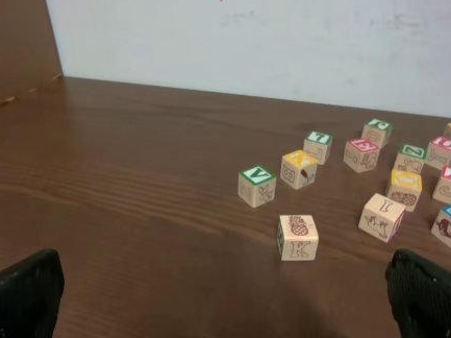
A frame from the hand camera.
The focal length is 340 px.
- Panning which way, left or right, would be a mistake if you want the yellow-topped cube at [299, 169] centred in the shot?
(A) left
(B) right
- A
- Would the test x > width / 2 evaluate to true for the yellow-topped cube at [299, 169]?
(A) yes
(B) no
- A
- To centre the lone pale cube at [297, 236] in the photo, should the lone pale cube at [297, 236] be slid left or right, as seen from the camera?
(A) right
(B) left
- B
